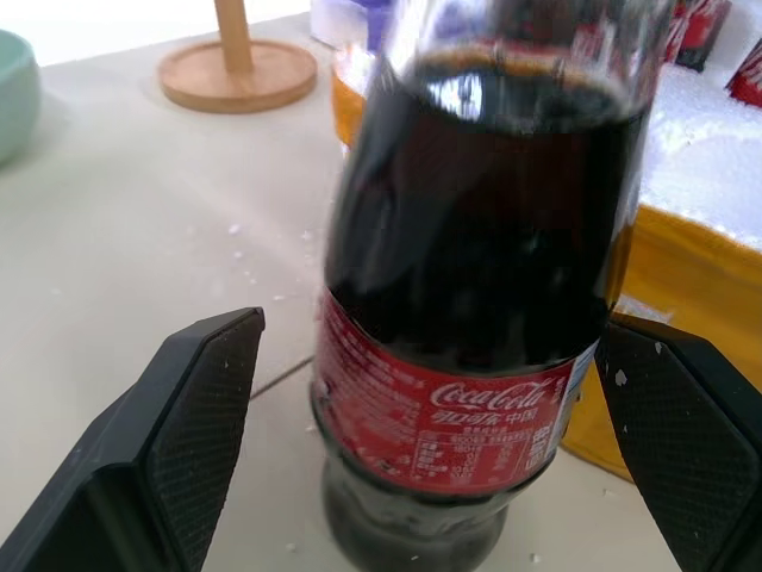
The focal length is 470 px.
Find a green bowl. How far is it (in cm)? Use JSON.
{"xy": [19, 74], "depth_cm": 27.5}
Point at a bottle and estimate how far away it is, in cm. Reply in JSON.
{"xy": [430, 368], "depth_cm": 7.4}
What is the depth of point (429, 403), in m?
0.078
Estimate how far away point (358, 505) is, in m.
0.125
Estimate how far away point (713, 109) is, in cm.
16.6
